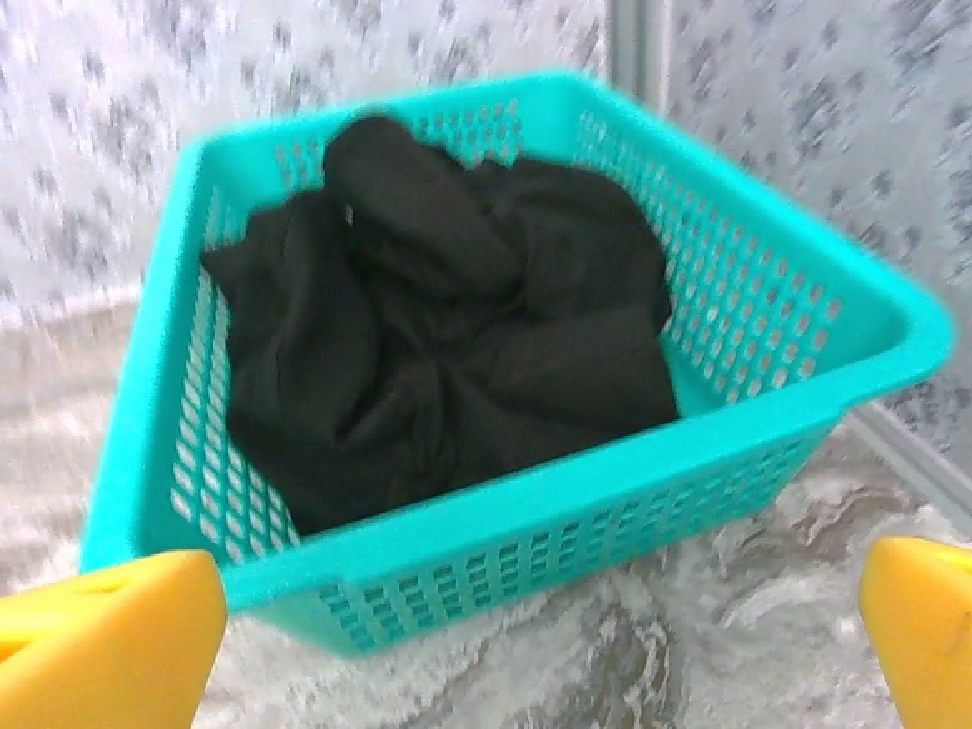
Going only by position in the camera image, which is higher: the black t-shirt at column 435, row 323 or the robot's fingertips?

the black t-shirt at column 435, row 323

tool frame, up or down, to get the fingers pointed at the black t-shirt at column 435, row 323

down

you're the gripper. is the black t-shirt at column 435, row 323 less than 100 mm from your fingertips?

no

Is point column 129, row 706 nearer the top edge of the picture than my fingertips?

no

